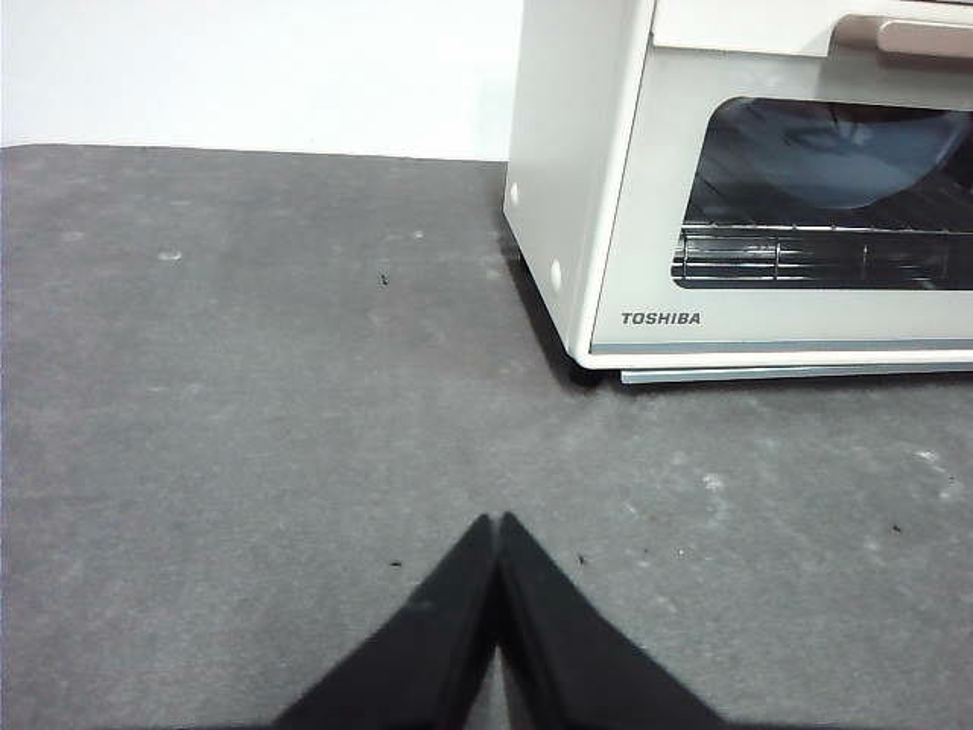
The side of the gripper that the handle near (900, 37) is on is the right.
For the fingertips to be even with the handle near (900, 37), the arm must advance 173 mm.
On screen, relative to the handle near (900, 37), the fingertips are lower.
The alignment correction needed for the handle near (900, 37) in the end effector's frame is 146 mm right and 95 mm up.
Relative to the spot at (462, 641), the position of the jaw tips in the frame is higher.
